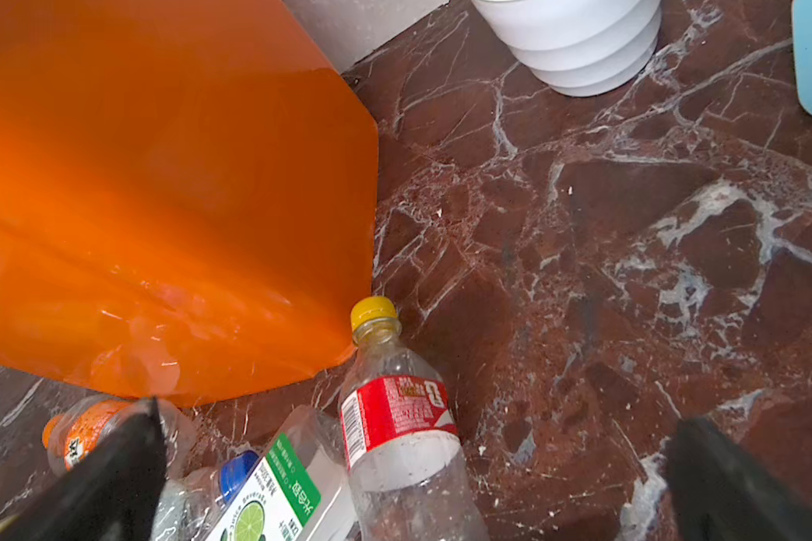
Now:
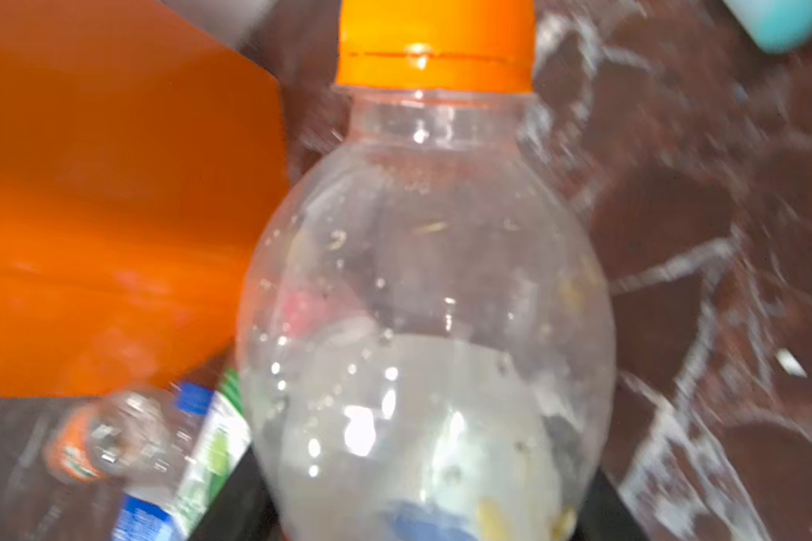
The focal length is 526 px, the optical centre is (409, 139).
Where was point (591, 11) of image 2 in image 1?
[773, 189]
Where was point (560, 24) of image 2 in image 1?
[732, 191]
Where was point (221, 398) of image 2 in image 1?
[266, 466]
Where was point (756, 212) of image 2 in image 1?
out of view
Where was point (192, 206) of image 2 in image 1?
[291, 249]
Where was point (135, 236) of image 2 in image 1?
[236, 270]
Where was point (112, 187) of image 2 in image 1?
[229, 213]
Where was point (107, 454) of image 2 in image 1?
hidden
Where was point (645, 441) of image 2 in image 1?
out of view
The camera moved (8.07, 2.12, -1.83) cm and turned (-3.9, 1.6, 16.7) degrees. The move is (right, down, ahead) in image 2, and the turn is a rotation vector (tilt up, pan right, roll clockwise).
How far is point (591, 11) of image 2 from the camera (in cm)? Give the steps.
Same point in image 1: (773, 189)
Lens distortion: small
With the camera's turn undone = (773, 189) rotated by (3.9, -1.6, -16.7) degrees = (747, 50)
Disparity in x = 747 - 591 = 156 px
Pixels from centre = 747 - 409 = 338 px
Depth = (focal length · move right - pixels from centre · move ahead) / disparity = (526 · 8.07 - 338 · (-1.83)) / 156 = (4244.82 - (-618.54)) / 156 = 4863.36 / 156 = 31.2 cm
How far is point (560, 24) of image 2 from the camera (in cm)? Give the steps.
Same point in image 1: (732, 191)
Lens distortion: small
With the camera's turn undone = (732, 191) rotated by (3.9, -1.6, -16.7) degrees = (709, 64)
Disparity in x = 709 - 560 = 149 px
Pixels from centre = 709 - 409 = 300 px
Depth = (focal length · move right - pixels from centre · move ahead) / disparity = (526 · 8.07 - 300 · (-1.83)) / 149 = (4244.82 - (-549)) / 149 = 4793.82 / 149 = 32.2 cm
